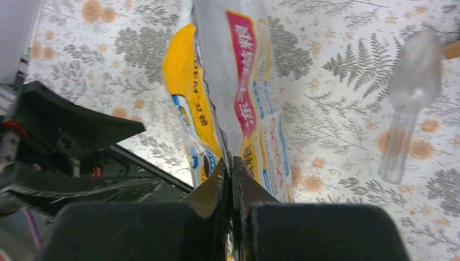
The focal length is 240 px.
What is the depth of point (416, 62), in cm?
35.2
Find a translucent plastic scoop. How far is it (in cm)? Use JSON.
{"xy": [416, 80], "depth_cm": 35.1}
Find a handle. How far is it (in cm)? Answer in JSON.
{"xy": [391, 164], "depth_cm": 37.5}
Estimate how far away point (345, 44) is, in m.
0.373
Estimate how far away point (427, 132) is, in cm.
35.9
